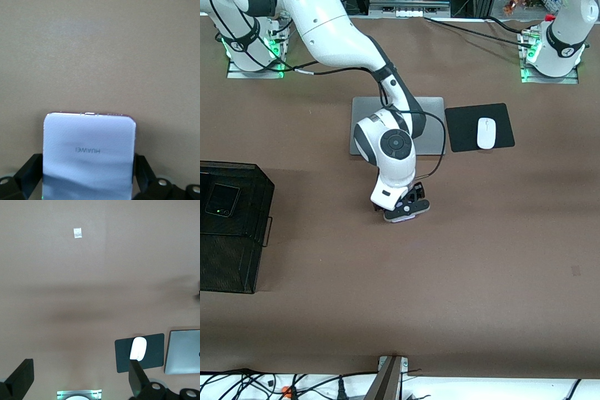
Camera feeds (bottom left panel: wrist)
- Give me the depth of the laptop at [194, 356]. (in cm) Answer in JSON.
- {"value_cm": 71.0}
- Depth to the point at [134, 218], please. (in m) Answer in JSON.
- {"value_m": 0.532}
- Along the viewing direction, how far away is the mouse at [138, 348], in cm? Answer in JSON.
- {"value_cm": 65.6}
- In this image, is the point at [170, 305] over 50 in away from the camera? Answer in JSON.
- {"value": false}
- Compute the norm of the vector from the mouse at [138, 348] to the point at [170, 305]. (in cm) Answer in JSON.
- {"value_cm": 20.9}
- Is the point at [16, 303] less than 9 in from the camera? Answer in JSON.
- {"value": false}
